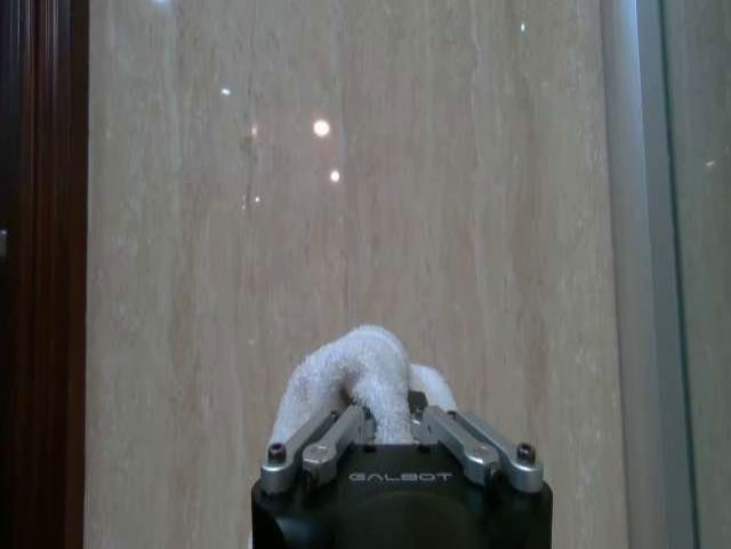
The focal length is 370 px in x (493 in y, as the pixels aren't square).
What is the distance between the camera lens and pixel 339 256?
1.157 feet

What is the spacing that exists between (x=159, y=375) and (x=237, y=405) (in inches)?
2.99

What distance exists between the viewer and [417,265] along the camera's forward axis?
0.353 meters

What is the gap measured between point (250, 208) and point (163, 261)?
0.296ft

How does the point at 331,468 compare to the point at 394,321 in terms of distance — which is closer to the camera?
the point at 331,468

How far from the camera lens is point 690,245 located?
31.3 centimetres

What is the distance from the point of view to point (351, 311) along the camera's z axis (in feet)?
1.147

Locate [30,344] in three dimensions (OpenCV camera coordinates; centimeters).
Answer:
(-30.7, 4.3, 33.2)

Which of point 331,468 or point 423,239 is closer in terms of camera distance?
point 331,468

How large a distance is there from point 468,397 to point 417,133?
0.637ft

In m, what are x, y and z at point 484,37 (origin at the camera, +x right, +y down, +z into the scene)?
(0.112, -0.181, 0.367)

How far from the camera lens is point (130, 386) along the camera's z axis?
34.3cm

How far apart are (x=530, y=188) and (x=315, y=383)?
27.3 centimetres

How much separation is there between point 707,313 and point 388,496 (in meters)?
0.330

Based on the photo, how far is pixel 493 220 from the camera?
35.6 cm

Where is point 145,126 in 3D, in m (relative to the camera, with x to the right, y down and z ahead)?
(-0.220, -0.113, 0.360)

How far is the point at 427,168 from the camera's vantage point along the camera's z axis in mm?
359

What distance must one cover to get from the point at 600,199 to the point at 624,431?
164 mm

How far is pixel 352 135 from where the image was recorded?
0.361 meters

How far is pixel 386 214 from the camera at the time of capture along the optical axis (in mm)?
356
